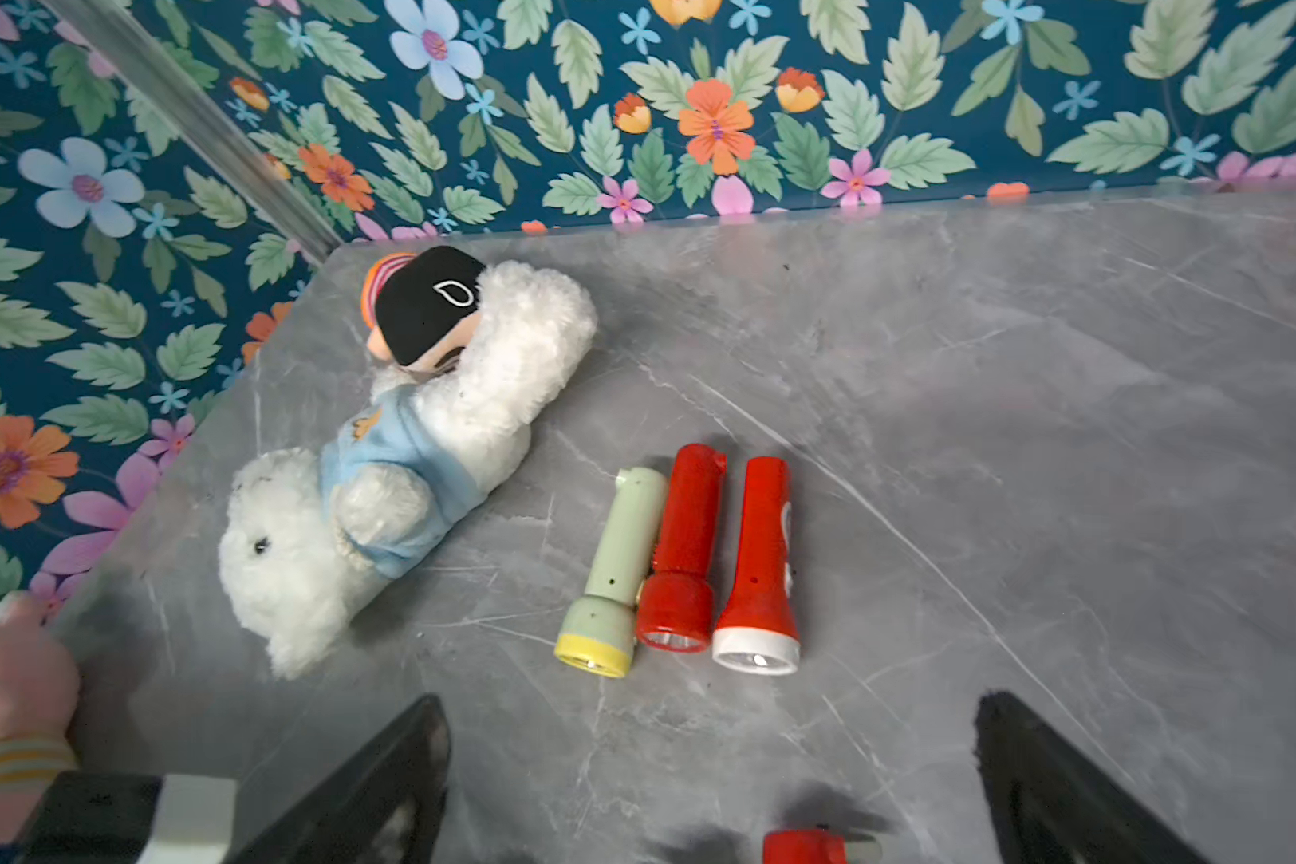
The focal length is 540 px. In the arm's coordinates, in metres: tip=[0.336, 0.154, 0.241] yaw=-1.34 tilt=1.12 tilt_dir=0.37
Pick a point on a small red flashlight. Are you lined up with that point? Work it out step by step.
Small red flashlight: at (805, 857)
Going straight down, the gripper lands at: (825, 804)
Error right in the picture ≈ -0.009 m
Error up in the picture ≈ -0.020 m
Picture right, in the arm's axes = (cos(yaw), sin(yaw)) = (cos(-1.34), sin(-1.34)) = (0.229, -0.973)
Picture up, in the arm's axes = (-sin(yaw), cos(yaw)) = (0.973, 0.229)
Move = error right × picture right + error up × picture up = -0.009 × (0.229, -0.973) + (-0.020) × (0.973, 0.229) = (-0.022, 0.004) m
New position = tip + move = (0.336, 0.154) + (-0.022, 0.004) = (0.314, 0.158) m
Length of the move = √((-0.022)² + 0.004²) = 0.022 m
Lined up (within 0.02 m)? 0.022 ≥ 0.02, so no
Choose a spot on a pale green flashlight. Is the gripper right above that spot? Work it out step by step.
Pale green flashlight: at (592, 647)
Going straight down, the gripper lands at: (825, 804)
Error right in the picture ≈ -0.117 m
Error up in the picture ≈ 0.067 m
Picture right, in the arm's axes = (cos(yaw), sin(yaw)) = (cos(-1.34), sin(-1.34)) = (0.229, -0.973)
Picture up, in the arm's axes = (-sin(yaw), cos(yaw)) = (0.973, 0.229)
Move = error right × picture right + error up × picture up = -0.117 × (0.229, -0.973) + 0.067 × (0.973, 0.229) = (0.038, 0.129) m
New position = tip + move = (0.336, 0.154) + (0.038, 0.129) = (0.374, 0.283) m
Length of the move = √(0.038² + 0.129²) = 0.134 m
Lined up (within 0.02 m)? 0.134 ≥ 0.02, so no
